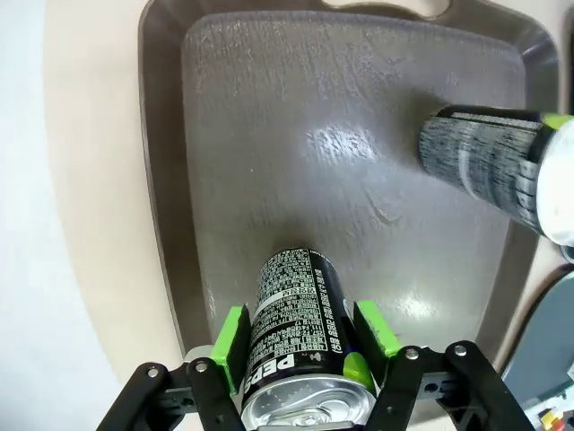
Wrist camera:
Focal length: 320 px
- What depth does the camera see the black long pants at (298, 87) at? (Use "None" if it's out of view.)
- None
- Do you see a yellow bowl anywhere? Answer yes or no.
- no
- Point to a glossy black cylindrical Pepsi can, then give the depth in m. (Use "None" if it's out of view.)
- (294, 310), 0.130 m
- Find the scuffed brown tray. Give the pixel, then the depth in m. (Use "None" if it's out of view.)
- (359, 89), 0.182 m
